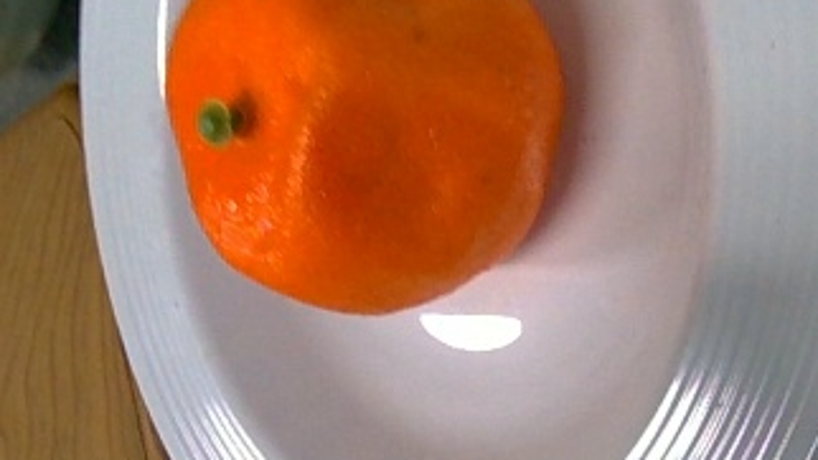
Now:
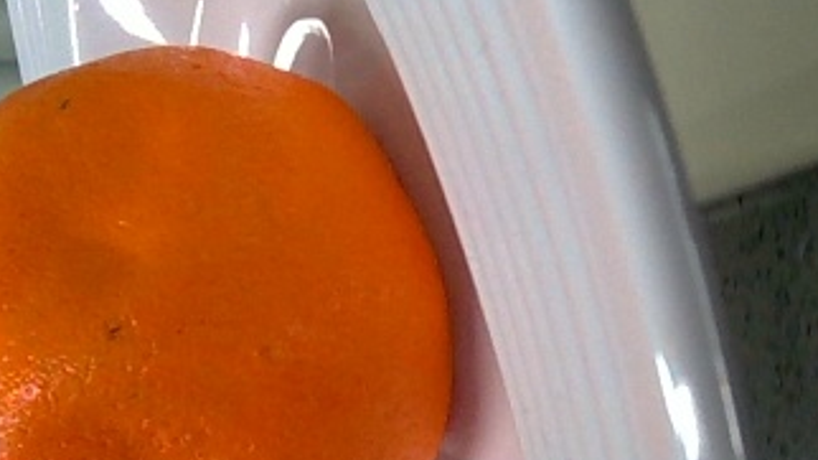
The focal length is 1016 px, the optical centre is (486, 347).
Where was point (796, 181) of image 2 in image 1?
out of view
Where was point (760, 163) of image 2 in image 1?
out of view
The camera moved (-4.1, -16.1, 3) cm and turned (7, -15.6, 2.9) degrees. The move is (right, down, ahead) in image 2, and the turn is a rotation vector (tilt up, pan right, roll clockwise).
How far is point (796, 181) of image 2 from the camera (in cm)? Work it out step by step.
In image 1: out of view, so can't triangulate
Estimated depth ≈ 19.9 cm
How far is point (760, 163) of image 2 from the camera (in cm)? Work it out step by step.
In image 1: out of view, so can't triangulate
Estimated depth ≈ 20.0 cm
